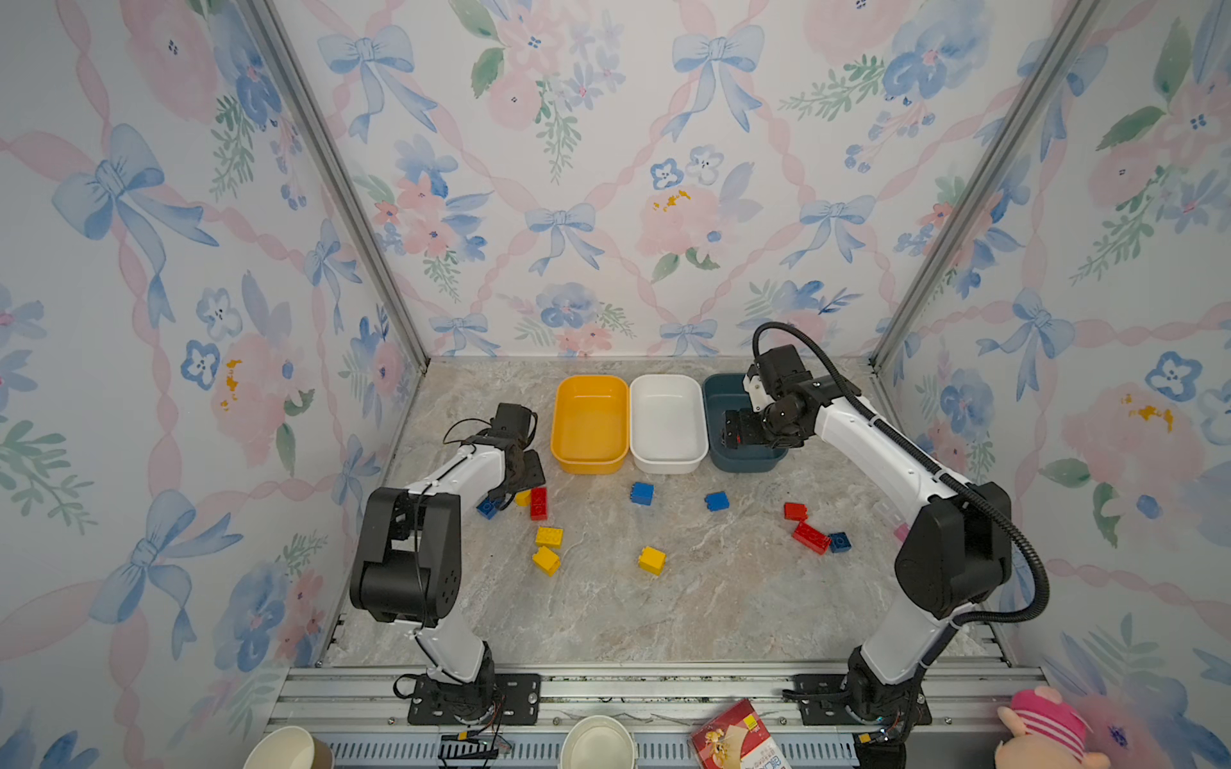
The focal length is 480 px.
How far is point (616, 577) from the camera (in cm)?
88.5
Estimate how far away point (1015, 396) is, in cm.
83.4
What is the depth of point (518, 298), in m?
1.128
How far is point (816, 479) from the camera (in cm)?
101.5
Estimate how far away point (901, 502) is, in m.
0.525
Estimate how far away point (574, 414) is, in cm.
110.1
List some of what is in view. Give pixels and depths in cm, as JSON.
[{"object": "small red lego brick", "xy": [791, 511], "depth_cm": 96.3}, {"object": "white plastic bin", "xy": [668, 434], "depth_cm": 107.7}, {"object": "pink plush toy", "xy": [1037, 721], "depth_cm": 68.5}, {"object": "aluminium rail frame", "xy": [665, 711], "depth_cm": 75.2}]
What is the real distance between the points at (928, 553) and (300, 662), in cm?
95.6
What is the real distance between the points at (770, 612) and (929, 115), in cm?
91.1
